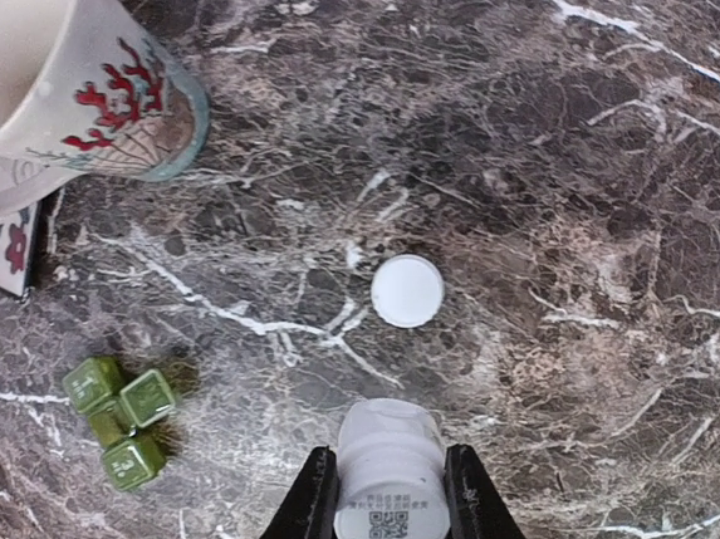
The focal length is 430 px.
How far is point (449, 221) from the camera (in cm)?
23.5
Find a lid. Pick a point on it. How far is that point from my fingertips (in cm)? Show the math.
Where the fingertips would meet: at (391, 465), depth ≈ 9.4 cm
Lid: at (409, 284), depth ≈ 17.7 cm
Ahead = object depth - fingertip depth = 17.7 - 9.4 = 8.3 cm
Right of the fingertips ≈ 0.7 cm
Down from the fingertips ≈ -3.6 cm
Total distance = √(ahead² + right² + down²) = √(8.3² + 0.7² + (-3.6)²) = 9.1 cm
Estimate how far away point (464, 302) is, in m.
0.233
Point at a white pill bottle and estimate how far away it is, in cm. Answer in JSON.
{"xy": [392, 504], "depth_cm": 7.8}
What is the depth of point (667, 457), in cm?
21.8
